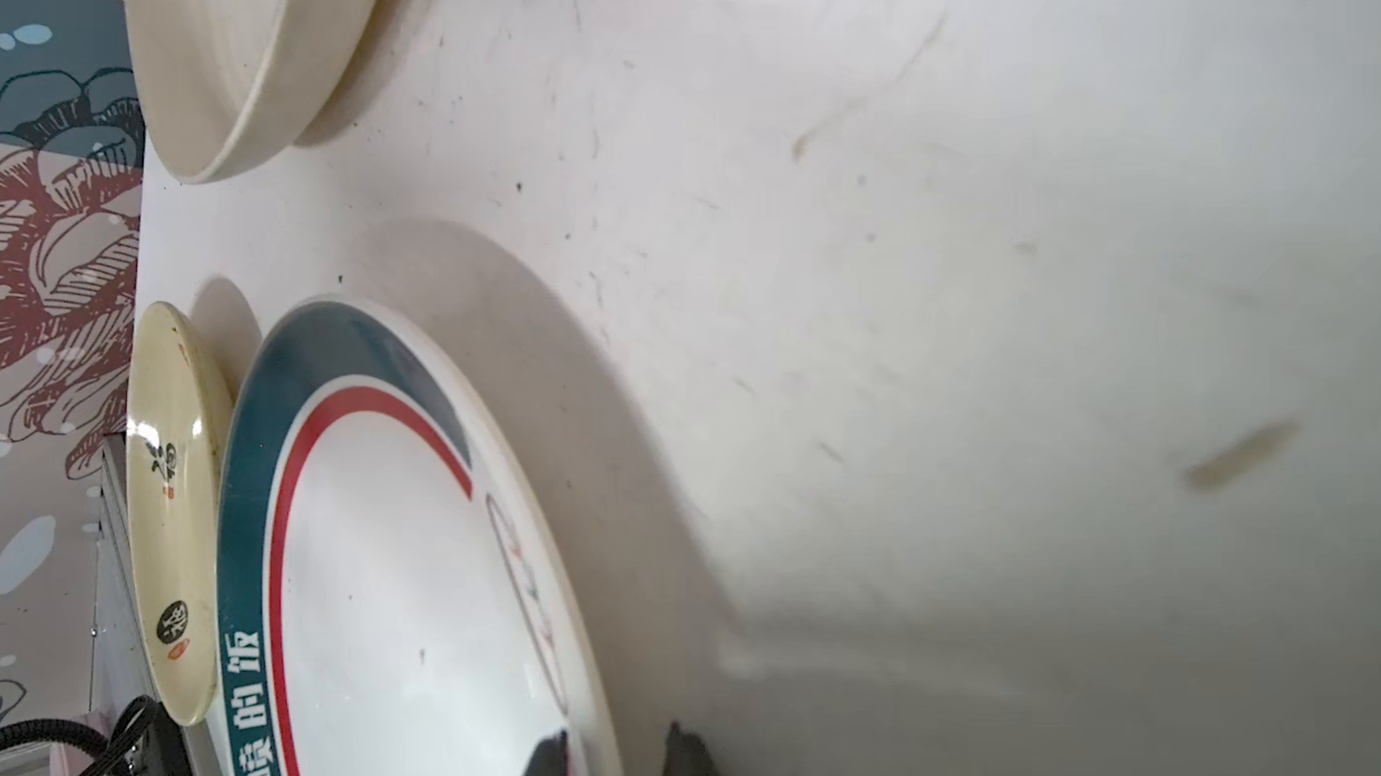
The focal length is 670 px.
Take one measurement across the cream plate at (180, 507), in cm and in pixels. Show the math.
Real size ≈ 15.3 cm
Opposite edges: (163, 701), (184, 318)
Apparent size = √((184 - 163)² + (701 - 318)²) = 384 px
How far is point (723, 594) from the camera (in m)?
0.09
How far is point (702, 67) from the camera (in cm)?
8.8
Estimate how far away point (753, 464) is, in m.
0.09
